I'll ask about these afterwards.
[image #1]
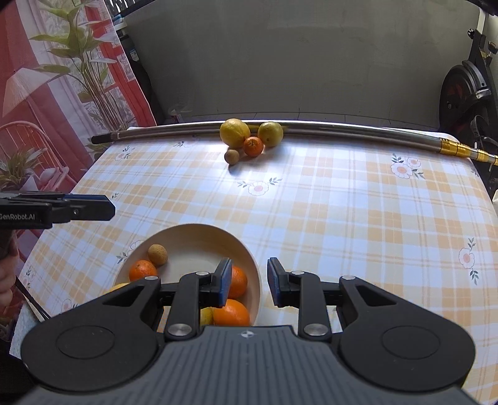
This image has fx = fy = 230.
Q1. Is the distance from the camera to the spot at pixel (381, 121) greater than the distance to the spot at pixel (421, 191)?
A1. yes

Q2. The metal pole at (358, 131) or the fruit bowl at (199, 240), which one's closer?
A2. Pretty sure it's the fruit bowl.

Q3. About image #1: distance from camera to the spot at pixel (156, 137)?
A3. Close to 550 millimetres.

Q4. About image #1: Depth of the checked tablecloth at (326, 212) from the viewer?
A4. Roughly 298 millimetres.

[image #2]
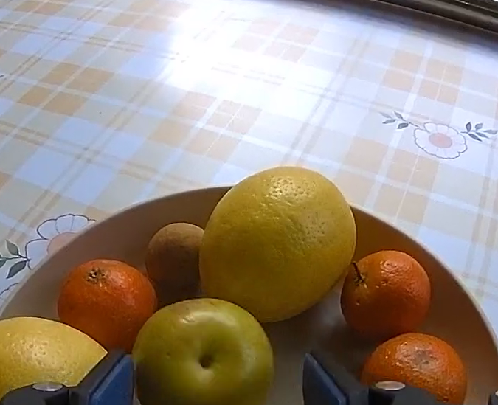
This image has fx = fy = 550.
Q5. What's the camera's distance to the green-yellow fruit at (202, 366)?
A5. Its depth is about 133 millimetres.

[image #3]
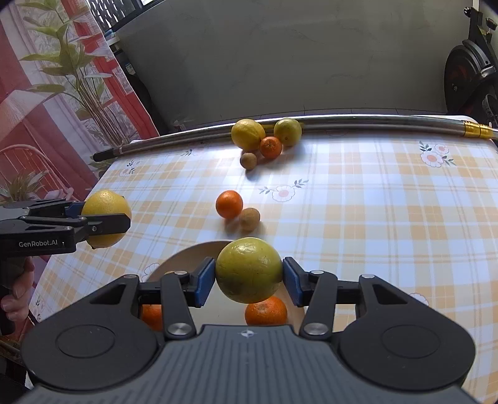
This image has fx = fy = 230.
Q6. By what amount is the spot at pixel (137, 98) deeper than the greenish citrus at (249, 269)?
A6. 780 millimetres farther.

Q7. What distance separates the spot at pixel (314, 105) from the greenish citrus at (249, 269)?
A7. Around 1413 millimetres, point to point.

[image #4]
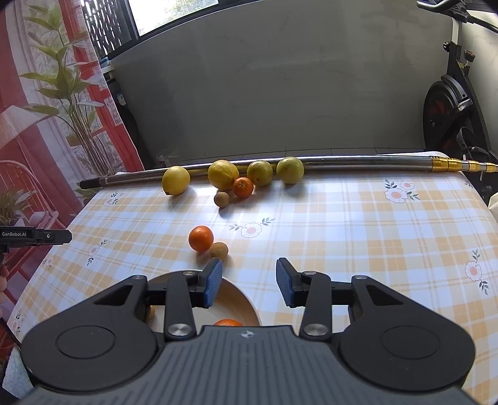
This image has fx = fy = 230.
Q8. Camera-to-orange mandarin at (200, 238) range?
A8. About 313 millimetres.

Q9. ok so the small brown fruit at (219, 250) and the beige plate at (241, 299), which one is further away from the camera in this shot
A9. The small brown fruit lies farther out.

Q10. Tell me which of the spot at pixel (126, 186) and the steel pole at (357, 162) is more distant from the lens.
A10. That's the spot at pixel (126, 186).

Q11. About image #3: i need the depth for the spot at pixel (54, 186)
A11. About 658 millimetres from the camera.

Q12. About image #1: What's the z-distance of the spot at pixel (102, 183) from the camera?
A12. Its depth is about 473 millimetres.

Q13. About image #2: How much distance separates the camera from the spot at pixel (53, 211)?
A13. It's 269 millimetres away.

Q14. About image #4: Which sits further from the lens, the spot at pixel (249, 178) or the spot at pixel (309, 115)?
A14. The spot at pixel (309, 115).

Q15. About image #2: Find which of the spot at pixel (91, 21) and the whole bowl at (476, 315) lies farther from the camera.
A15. The farther one is the spot at pixel (91, 21).

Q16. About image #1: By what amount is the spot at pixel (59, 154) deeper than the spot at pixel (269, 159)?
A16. 295 millimetres more distance.

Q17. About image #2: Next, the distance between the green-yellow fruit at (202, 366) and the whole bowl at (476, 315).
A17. Estimated: 113 millimetres.

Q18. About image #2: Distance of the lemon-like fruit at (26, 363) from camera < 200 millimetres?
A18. yes

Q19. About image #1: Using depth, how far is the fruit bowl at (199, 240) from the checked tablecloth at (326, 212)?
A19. That's roughly 173 millimetres.

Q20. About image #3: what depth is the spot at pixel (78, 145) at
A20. Close to 724 millimetres.

